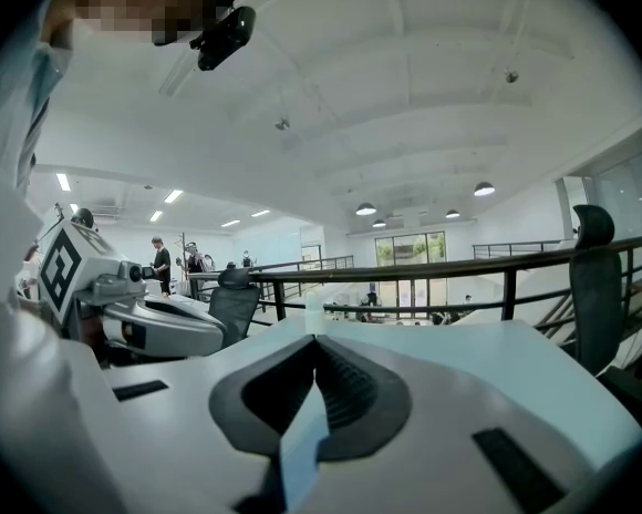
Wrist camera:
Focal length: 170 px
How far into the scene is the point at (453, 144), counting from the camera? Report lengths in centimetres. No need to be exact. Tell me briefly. The point at (453, 144) has a depth from the camera of 288 centimetres.
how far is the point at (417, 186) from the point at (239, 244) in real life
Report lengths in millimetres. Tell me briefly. The estimated distance from the point at (417, 186) to the point at (239, 244) is 6303 millimetres.
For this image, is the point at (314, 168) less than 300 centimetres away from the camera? no
